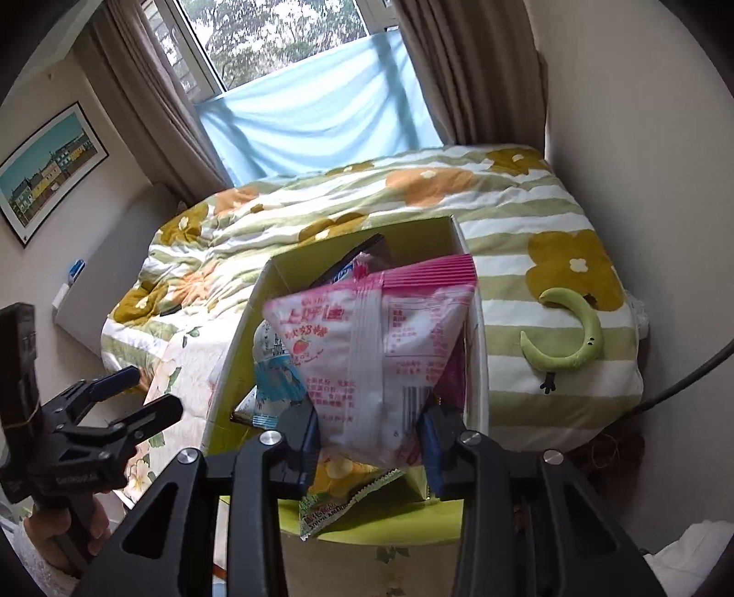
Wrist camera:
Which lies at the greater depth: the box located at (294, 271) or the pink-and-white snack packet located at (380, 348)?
Looks like the box.
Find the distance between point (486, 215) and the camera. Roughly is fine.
That's 730 mm.
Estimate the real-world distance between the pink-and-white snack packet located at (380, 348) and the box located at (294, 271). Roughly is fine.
They're about 301 mm apart.
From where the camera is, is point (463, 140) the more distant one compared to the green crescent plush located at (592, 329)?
Yes.
